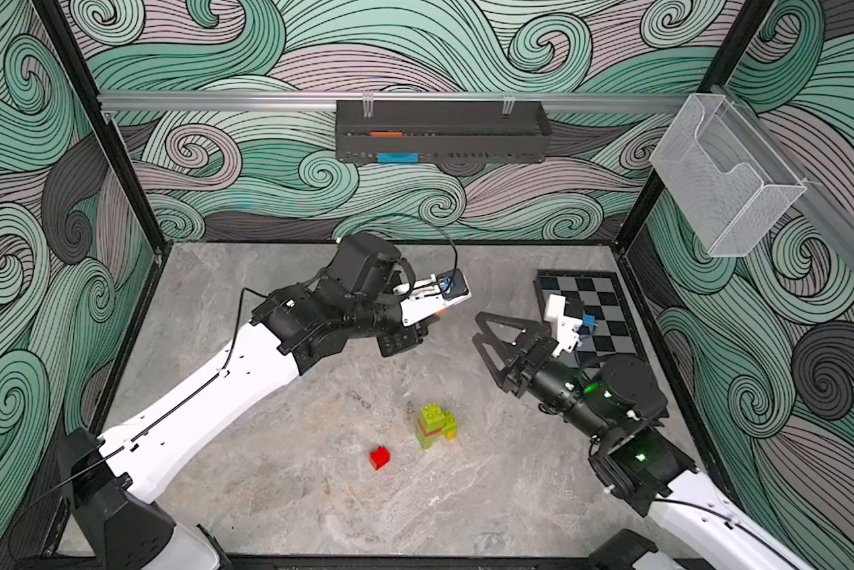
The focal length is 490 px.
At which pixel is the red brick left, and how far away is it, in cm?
(380, 457), 86.5 cm
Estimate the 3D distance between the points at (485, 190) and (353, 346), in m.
0.49
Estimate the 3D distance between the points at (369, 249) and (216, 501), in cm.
58.5
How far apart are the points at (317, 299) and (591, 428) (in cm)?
36.0
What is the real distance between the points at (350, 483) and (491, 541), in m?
0.25
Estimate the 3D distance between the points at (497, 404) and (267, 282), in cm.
58.4
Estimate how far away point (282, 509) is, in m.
0.83
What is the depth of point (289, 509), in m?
0.83
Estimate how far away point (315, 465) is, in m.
0.88
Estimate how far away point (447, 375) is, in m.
1.00
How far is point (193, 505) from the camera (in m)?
0.83
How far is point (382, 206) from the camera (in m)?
1.20
